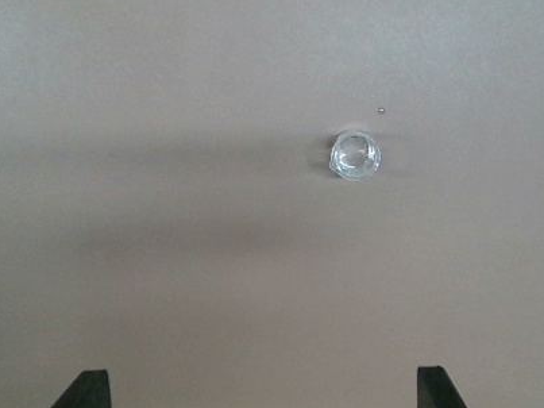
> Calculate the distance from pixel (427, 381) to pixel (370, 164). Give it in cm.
44.0
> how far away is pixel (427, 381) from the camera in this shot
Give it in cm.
16.6
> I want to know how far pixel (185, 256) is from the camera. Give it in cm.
63.8
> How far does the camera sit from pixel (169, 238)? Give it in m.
0.635
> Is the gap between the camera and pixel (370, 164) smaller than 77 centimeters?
Yes.
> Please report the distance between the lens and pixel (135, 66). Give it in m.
0.591
